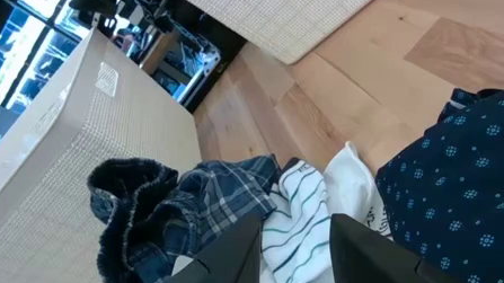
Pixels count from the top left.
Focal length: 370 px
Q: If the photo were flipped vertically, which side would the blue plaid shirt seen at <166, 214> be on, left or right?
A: Left.
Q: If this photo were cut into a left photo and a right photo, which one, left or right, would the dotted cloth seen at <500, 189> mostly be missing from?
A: Left.
